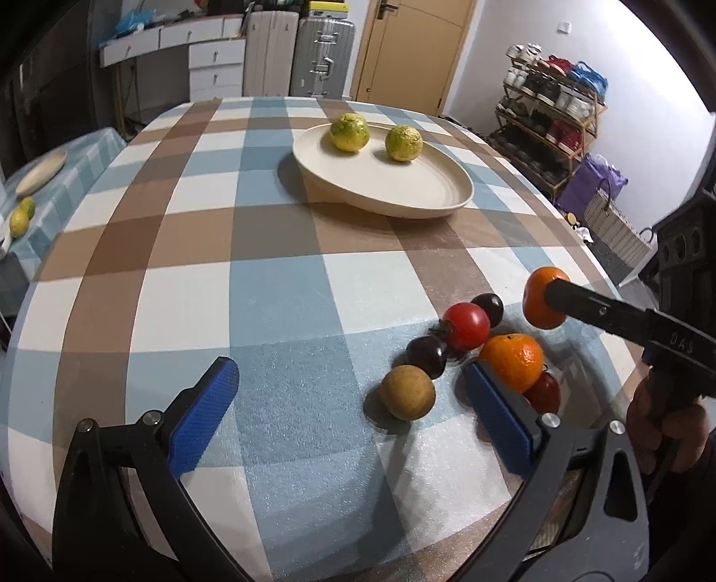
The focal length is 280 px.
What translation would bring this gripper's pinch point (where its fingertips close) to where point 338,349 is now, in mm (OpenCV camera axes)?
(-8, 9, 43)

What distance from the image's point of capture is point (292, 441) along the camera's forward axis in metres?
0.131

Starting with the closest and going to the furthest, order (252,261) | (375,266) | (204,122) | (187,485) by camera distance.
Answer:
(187,485)
(252,261)
(375,266)
(204,122)

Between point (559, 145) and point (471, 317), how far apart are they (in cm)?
188.0

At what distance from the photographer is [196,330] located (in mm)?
160

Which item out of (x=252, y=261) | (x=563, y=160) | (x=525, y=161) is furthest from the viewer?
(x=525, y=161)

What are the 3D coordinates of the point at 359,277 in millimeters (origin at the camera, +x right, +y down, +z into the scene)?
(6, -3, 217)

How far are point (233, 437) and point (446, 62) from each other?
3.484m

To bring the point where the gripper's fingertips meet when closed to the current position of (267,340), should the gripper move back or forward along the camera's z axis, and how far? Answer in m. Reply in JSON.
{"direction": "forward", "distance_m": 0.037}

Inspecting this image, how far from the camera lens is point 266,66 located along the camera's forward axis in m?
1.349

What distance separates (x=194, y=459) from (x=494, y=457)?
173 millimetres

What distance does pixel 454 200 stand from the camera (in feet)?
1.029

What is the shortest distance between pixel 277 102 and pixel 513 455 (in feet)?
2.186

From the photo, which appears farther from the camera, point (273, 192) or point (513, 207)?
point (513, 207)

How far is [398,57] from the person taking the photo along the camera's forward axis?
214.3 centimetres

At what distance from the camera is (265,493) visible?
10.7 centimetres

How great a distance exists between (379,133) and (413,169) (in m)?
0.088

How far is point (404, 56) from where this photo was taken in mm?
2140

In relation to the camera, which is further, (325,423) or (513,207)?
(513,207)

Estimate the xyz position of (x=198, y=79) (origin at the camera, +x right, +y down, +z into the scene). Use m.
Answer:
(-1.033, -1.372, 1.274)

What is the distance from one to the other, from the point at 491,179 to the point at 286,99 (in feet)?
1.588

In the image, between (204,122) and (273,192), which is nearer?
(273,192)

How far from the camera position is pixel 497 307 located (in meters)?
0.191

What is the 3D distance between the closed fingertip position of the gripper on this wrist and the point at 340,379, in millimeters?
40

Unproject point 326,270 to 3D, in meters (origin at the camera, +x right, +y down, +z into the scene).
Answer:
(-0.019, -0.008, 0.216)

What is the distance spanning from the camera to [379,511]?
110mm

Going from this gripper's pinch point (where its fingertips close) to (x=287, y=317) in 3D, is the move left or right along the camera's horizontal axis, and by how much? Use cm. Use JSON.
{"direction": "left", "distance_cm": 4.3}
